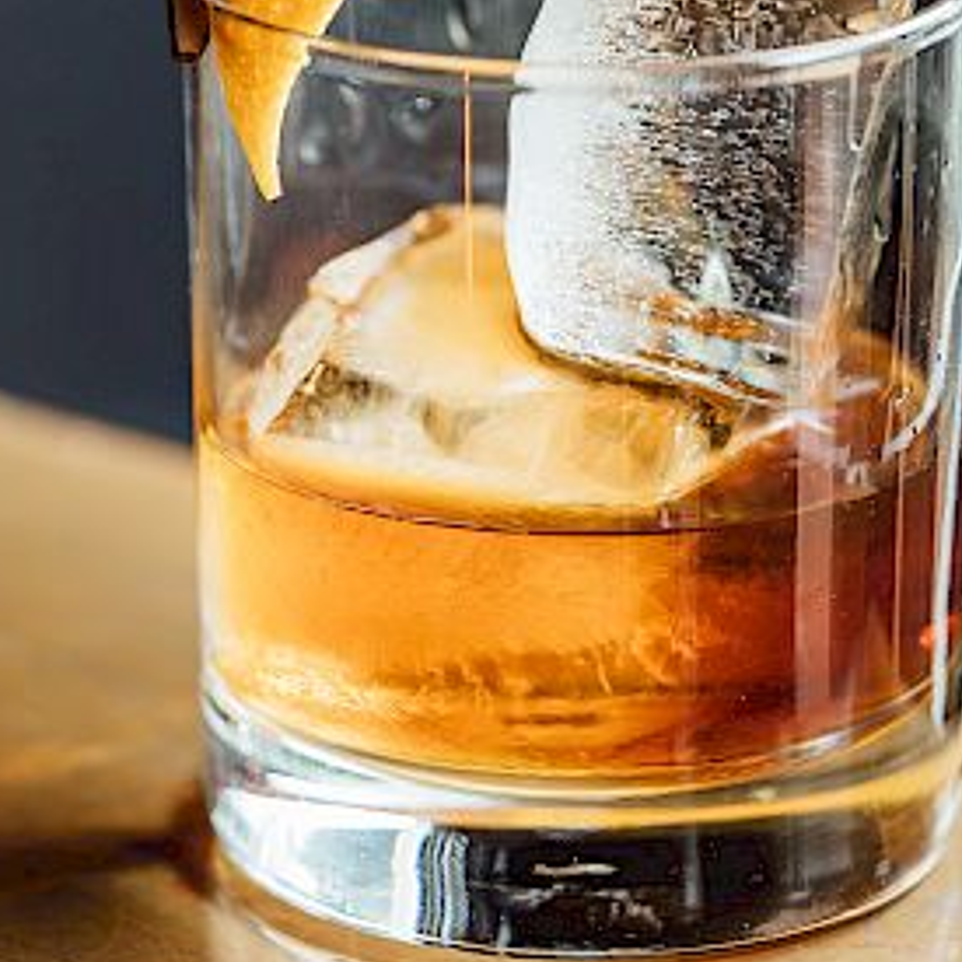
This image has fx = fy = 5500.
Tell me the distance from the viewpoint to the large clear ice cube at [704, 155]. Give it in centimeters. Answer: 57.0 cm
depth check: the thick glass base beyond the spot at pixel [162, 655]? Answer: No
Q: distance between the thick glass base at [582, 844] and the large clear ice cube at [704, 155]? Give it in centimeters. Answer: 7.6 cm
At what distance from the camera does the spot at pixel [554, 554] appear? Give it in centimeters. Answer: 57.8 cm
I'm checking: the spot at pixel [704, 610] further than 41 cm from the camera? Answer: Yes
